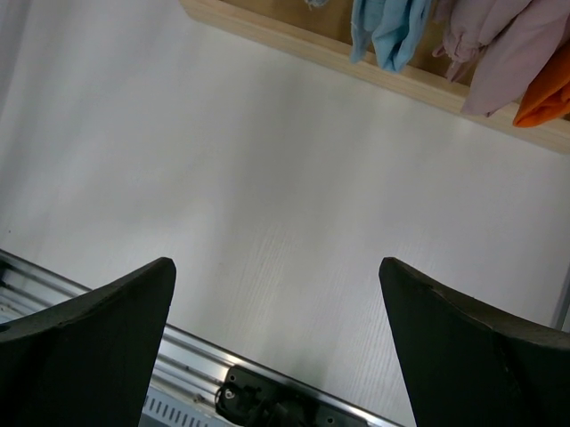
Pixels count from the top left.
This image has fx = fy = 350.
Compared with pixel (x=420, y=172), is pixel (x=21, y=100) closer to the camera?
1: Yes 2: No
2
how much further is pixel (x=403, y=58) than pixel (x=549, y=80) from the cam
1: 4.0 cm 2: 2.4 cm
1
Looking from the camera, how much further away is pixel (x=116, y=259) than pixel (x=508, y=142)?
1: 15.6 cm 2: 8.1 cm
2
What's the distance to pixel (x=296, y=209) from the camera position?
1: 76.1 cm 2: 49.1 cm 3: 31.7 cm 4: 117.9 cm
2
